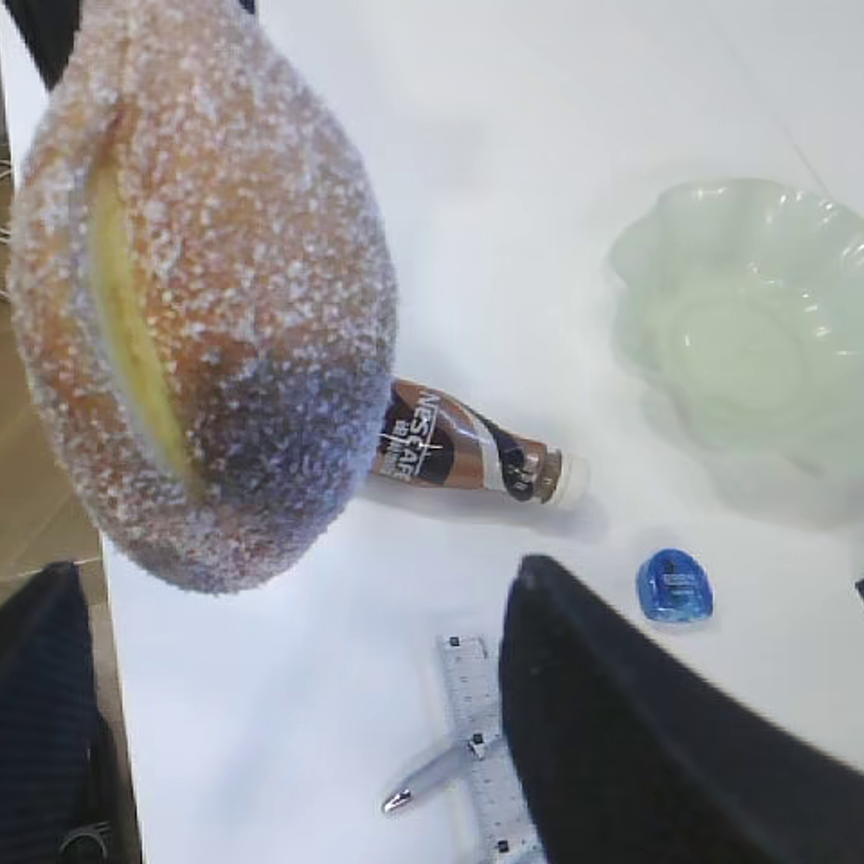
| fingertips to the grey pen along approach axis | 23.9 cm |
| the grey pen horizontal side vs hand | Right |
